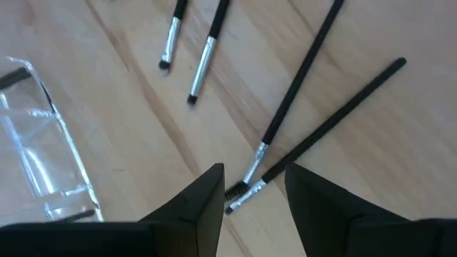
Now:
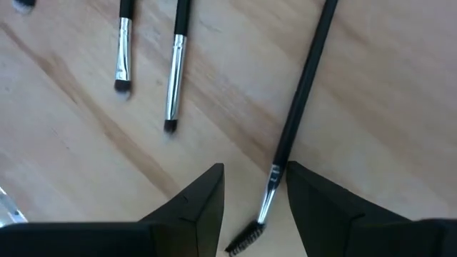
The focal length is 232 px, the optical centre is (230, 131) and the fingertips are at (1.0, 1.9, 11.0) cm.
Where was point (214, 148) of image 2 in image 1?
[219, 122]
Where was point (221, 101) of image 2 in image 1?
[230, 89]
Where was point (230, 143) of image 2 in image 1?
[230, 121]
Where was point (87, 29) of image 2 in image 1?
[149, 20]
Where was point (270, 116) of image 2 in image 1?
[264, 107]
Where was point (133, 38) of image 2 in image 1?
[179, 33]
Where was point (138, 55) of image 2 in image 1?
[180, 45]
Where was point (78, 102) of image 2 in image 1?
[130, 70]
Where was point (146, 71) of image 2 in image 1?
[183, 58]
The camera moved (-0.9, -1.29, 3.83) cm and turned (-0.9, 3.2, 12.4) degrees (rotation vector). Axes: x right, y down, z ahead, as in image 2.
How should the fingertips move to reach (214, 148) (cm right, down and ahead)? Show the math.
Match in image 1: (219, 122)
Lens distortion: small
Corrected for the turn = (219, 122) rotated by (0.9, -3.2, -12.4) degrees = (204, 122)
Parallax in y = 122 - 148 = -26 px
Pixels from centre = 122 - 131 = -9 px
Depth = (focal length · move down - pixels from centre · move ahead) / parallax = (232 · (-1.29) - (-9) · 3.83) / (-26) = (-299.28 - (-34.47)) / (-26) = -264.81 / (-26) = 10.2 cm
Right of the camera = (x - centre x) · depth / focal length = (214 - 230) · 10.2 / 232 = -0.7 cm
Down from the camera = (y - centre y) · depth / focal length = (148 - 131) · 10.2 / 232 = 0.7 cm
From the fingertips = (right, down, depth) - fingertips = (-0.7, 0.7, 10.2) - (1.0, 1.9, 11.0) = (-1.7, -1.2, -0.8) cm
Would closing now pinch that exact spot? maybe
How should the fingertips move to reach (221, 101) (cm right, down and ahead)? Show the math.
Match in image 1: (230, 89)
Lens distortion: small
Corrected for the turn = (230, 89) rotated by (0.9, -3.2, -12.4) degrees = (208, 88)
Parallax in x = 208 - 221 = -13 px
Pixels from centre = 208 - 230 = -22 px
Depth = (focal length · move right - pixels from centre · move ahead) / parallax = (232 · (-0.9) - (-22) · 3.83) / (-13) = (-208.8 - (-84.26)) / (-13) = -124.54 / (-13) = 9.6 cm
Right of the camera = (x - centre x) · depth / focal length = (221 - 230) · 9.6 / 232 = -0.4 cm
Down from the camera = (y - centre y) · depth / focal length = (101 - 131) · 9.6 / 232 = -1.2 cm
From the fingertips = (right, down, depth) - fingertips = (-0.4, -1.2, 9.6) - (1.0, 1.9, 11.0) = (-1.4, -3.1, -1.4) cm
Would closing now pinch that exact spot? no
